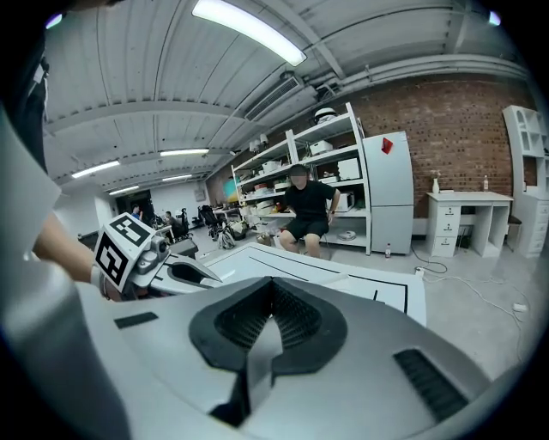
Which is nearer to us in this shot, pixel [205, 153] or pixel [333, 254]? pixel [333, 254]
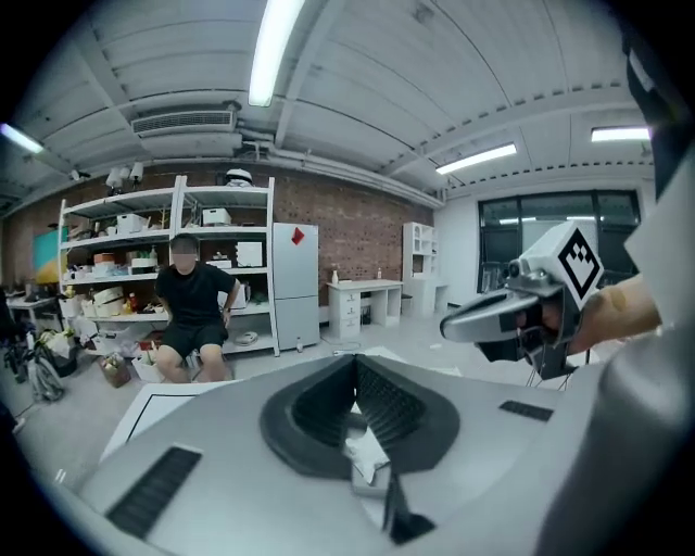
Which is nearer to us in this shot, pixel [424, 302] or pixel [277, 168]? pixel [277, 168]
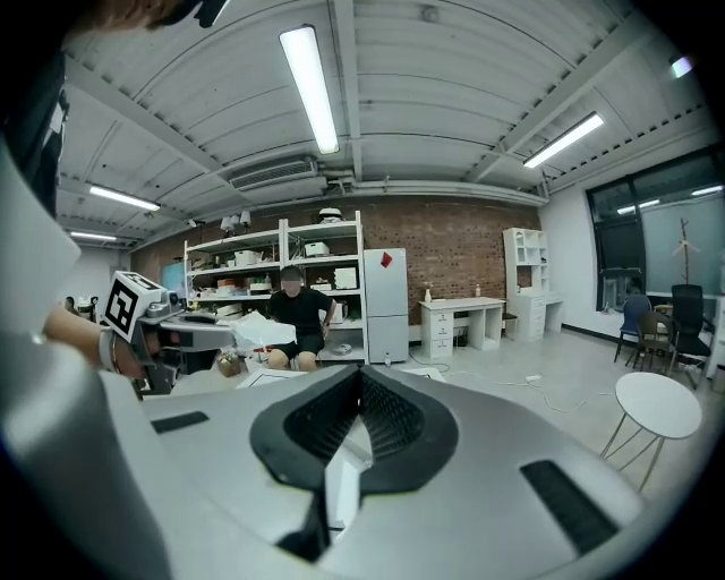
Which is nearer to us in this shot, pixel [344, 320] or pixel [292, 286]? pixel [292, 286]
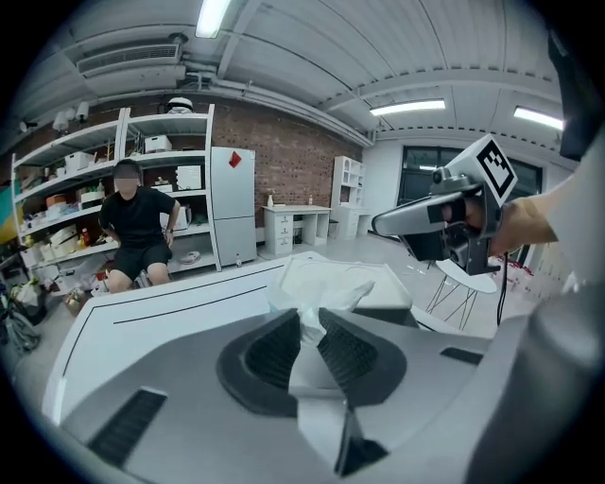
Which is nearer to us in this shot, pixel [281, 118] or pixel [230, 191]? pixel [230, 191]
